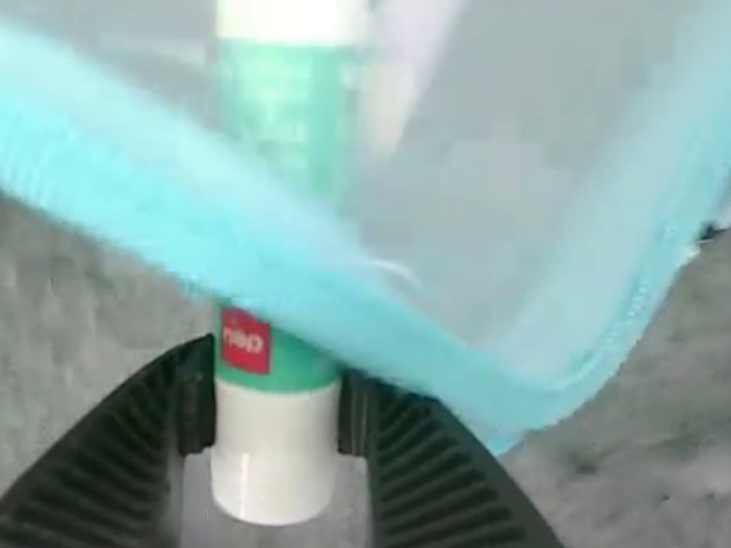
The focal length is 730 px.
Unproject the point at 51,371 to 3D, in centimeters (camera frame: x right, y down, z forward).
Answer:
(-9.6, 3.0, 22.1)

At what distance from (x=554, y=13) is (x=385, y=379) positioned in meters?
0.109

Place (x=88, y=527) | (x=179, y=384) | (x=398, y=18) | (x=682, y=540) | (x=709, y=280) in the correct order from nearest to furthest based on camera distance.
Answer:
(x=88, y=527) → (x=179, y=384) → (x=398, y=18) → (x=709, y=280) → (x=682, y=540)

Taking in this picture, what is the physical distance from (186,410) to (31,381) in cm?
14.3

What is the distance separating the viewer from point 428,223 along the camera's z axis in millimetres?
203

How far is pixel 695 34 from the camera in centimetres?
18.5

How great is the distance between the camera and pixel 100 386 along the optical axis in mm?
224

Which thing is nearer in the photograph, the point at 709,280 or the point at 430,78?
the point at 430,78

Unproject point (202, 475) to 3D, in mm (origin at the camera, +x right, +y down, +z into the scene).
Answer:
(-54, 66, 242)

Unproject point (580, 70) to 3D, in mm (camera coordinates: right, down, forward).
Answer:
(54, -51, 187)

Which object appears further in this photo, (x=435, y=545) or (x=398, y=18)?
(x=398, y=18)

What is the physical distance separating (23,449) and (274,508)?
14.4 centimetres

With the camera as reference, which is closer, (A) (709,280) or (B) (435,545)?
(B) (435,545)

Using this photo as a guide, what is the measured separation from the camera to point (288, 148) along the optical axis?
93mm

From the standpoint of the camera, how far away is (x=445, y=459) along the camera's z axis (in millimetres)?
101

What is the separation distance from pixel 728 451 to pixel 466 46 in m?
0.157

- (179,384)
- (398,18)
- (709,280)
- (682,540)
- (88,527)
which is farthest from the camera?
(682,540)

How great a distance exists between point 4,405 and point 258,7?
7.34 inches

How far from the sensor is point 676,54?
18.6cm

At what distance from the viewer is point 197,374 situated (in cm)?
10.7

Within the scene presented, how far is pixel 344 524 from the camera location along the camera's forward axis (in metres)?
0.250

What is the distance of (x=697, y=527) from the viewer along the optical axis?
258mm

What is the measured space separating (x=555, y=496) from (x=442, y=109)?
0.450 feet
